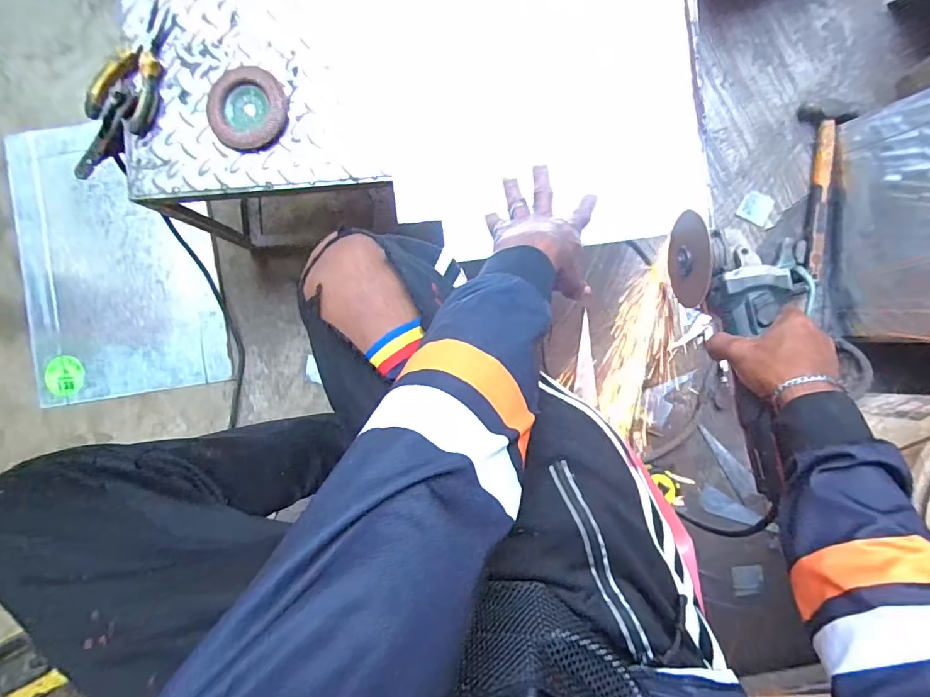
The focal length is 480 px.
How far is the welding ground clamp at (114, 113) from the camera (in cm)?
58.5
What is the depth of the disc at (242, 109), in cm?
56.1
